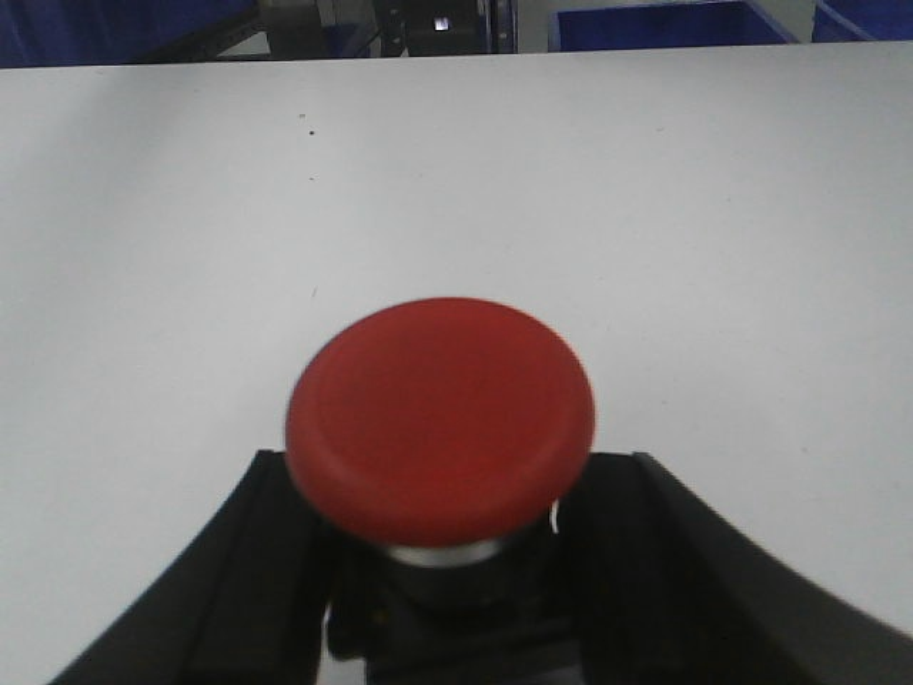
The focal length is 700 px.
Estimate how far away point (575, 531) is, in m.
0.098
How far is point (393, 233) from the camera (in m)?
0.220
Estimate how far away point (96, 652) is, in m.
0.071
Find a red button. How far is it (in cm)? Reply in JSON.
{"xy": [438, 428], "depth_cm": 8.5}
